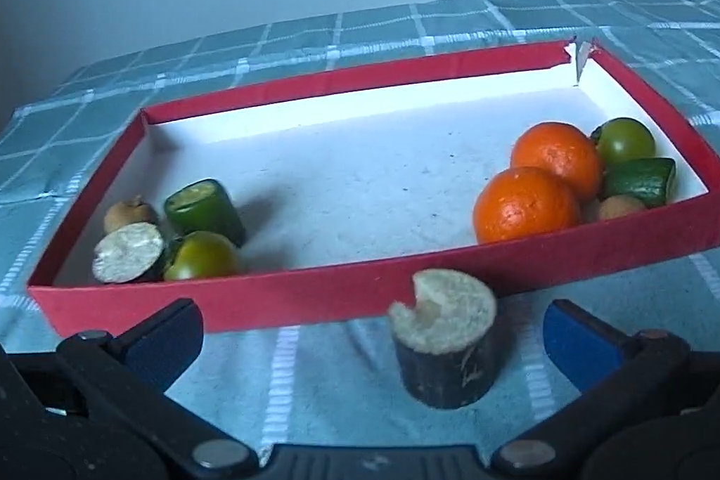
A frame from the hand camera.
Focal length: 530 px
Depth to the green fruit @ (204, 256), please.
19.9 cm

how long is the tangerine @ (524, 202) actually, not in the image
4.0 cm

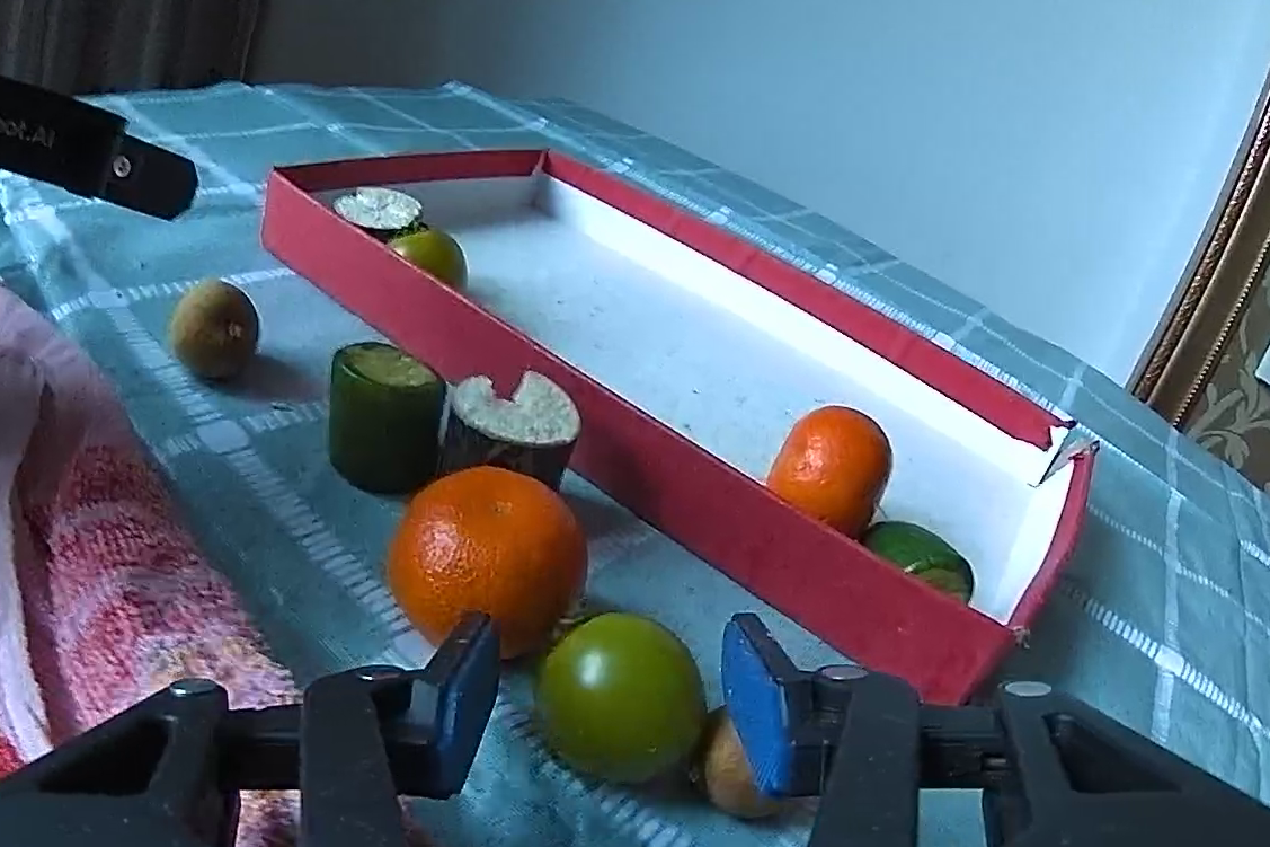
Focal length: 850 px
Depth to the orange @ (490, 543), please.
17.4 cm

